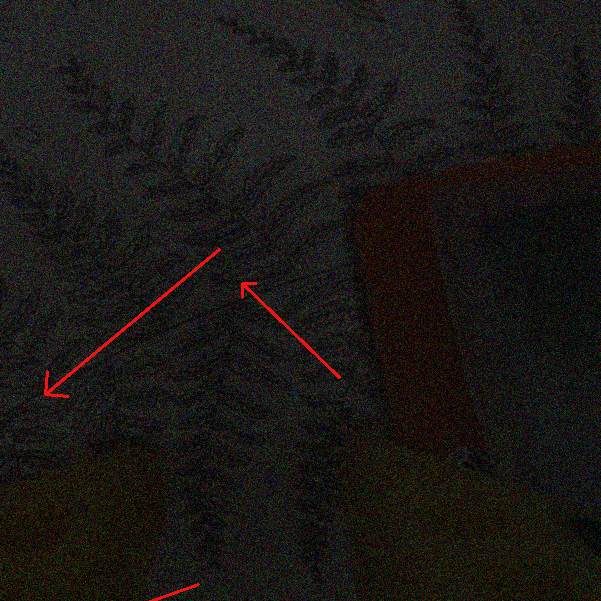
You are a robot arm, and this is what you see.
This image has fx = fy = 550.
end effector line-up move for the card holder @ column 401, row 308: right 26 millimetres and up 26 millimetres
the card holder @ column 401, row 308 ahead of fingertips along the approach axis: 10 millimetres
